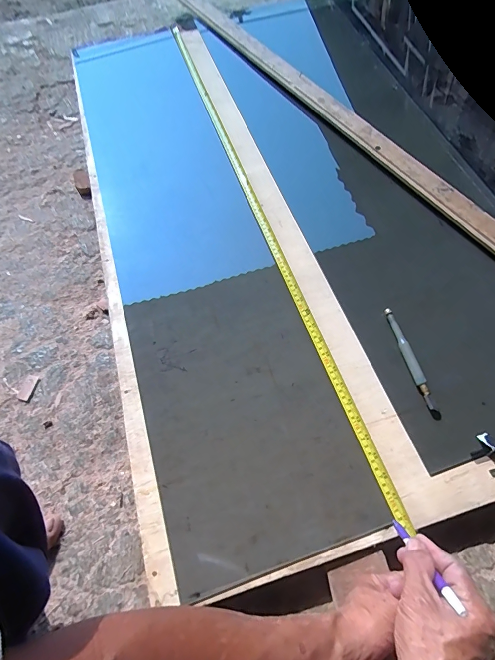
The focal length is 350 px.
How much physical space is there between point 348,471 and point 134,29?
1.382 metres

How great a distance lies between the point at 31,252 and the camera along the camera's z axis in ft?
2.272

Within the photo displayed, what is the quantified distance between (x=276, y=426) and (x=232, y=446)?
0.066m

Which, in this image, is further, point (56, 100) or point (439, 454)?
point (56, 100)

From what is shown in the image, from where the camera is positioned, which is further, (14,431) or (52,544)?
(14,431)

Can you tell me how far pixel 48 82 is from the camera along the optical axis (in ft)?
3.027

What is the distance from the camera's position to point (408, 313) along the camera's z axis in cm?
57.8

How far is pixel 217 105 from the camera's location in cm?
80.7

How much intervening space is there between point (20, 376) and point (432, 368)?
2.111 feet

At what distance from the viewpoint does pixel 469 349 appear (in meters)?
0.539

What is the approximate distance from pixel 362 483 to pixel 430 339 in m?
0.246

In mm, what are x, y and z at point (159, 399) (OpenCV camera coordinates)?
(-127, 101, 510)

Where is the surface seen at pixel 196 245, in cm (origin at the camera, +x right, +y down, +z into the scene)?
(-9.5, -16.0, 66.9)

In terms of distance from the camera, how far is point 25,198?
76.0 centimetres

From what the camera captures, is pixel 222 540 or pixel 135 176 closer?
pixel 222 540

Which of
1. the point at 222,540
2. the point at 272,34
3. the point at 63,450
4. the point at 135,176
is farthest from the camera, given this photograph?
the point at 272,34

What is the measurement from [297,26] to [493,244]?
0.806 m

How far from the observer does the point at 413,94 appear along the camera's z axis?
803mm

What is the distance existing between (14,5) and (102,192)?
124.9 cm

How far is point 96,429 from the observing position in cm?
54.2

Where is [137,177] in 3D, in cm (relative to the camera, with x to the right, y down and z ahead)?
(-22.6, -31.4, 73.0)

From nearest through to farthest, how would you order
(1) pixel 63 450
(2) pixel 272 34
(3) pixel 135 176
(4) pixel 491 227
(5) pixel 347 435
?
1. (5) pixel 347 435
2. (1) pixel 63 450
3. (4) pixel 491 227
4. (3) pixel 135 176
5. (2) pixel 272 34

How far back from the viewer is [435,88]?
81.1 cm
